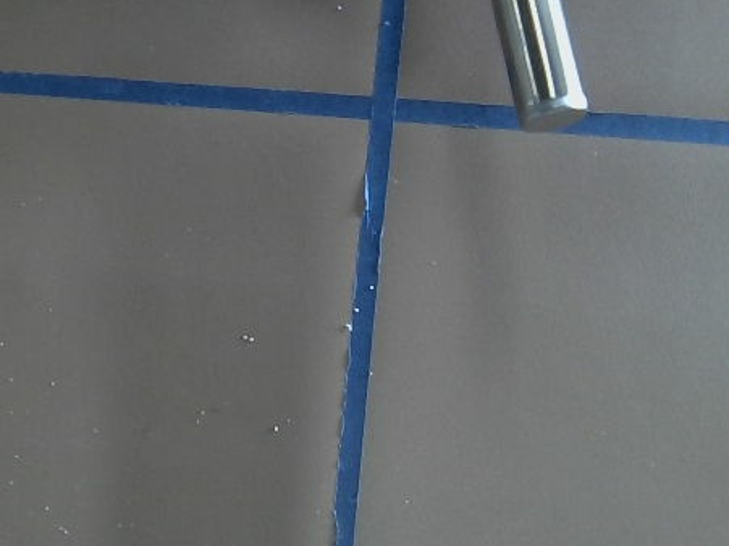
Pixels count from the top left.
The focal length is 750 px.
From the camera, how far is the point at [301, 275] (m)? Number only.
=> 0.326
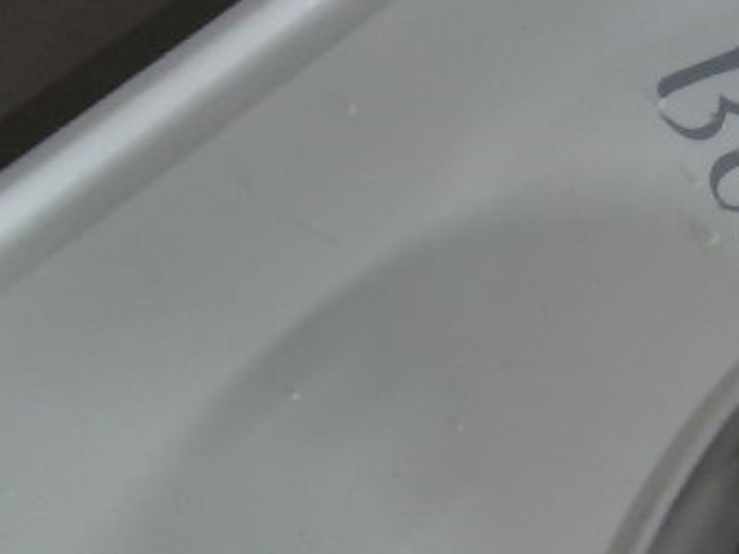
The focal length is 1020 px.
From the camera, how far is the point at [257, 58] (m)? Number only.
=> 0.186
